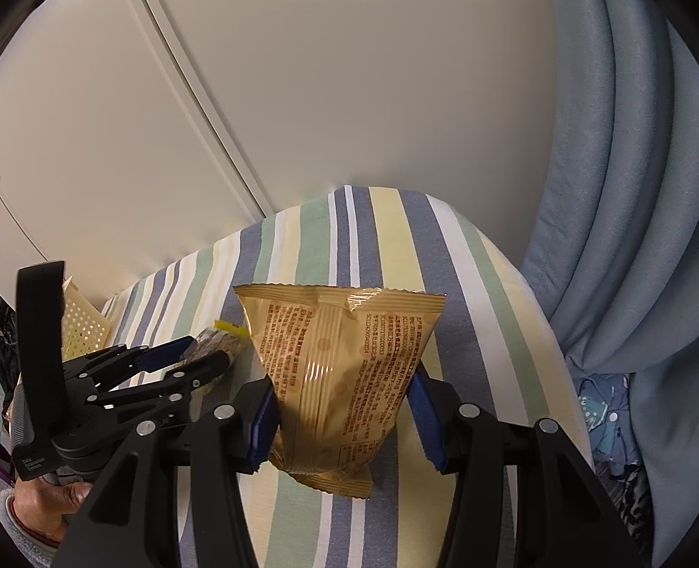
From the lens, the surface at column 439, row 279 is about 0.198 m away.
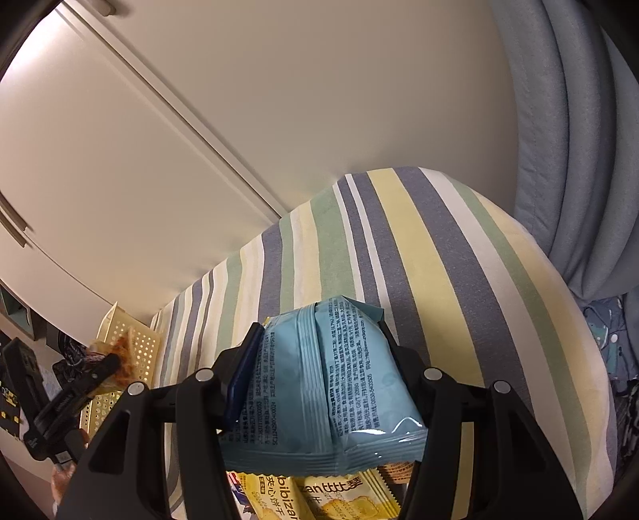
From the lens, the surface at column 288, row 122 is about 0.235 m away.
